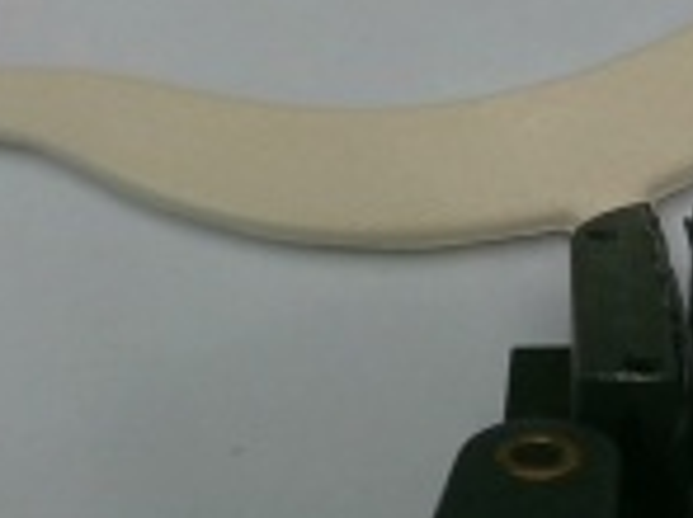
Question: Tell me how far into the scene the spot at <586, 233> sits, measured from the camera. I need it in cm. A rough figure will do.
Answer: About 9 cm from the camera.

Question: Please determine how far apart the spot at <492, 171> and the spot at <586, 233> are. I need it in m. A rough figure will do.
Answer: Straight line: 0.02 m.

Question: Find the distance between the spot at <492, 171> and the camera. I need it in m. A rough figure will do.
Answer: The camera is 0.10 m from the spot at <492, 171>.

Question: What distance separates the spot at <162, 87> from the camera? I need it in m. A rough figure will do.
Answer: Its depth is about 0.13 m.

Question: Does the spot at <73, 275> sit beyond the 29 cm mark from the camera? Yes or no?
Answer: no

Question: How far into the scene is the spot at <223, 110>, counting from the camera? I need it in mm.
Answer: Approximately 119 mm.

